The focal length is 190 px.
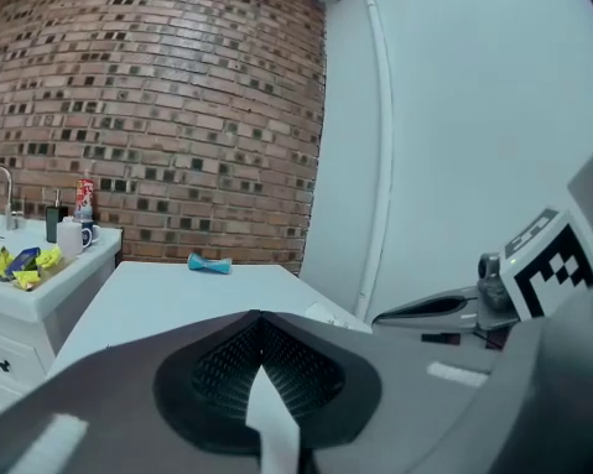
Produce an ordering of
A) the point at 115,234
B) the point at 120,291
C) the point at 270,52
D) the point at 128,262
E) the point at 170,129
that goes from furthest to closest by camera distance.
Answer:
the point at 270,52, the point at 170,129, the point at 115,234, the point at 128,262, the point at 120,291

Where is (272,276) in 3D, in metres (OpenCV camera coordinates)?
(-0.080, 0.140, 0.646)

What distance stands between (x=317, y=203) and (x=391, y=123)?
0.474 m

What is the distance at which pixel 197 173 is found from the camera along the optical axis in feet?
2.050

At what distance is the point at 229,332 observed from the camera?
3.06 inches

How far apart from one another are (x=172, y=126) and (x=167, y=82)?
0.198 meters

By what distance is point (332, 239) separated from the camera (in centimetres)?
80.8

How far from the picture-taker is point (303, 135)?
834mm

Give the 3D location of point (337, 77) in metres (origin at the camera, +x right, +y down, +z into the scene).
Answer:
(0.242, -0.793, 0.762)

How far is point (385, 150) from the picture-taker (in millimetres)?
572

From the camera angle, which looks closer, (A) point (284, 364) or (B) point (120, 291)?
(A) point (284, 364)

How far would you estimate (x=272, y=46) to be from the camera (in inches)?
25.53

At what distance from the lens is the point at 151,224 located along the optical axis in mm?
572

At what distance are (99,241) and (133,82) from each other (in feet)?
2.050

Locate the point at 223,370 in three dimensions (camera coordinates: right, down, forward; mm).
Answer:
(-28, 57, 66)

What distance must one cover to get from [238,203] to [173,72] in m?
0.621

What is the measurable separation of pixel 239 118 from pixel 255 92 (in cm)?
15.5

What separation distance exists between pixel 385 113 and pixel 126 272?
965 millimetres

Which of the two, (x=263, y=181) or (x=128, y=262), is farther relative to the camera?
(x=263, y=181)

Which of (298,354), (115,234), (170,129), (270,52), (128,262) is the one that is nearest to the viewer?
(298,354)

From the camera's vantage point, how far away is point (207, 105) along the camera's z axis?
1.898 ft

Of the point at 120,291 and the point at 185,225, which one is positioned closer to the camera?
the point at 120,291

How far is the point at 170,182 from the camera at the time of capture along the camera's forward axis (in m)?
0.577
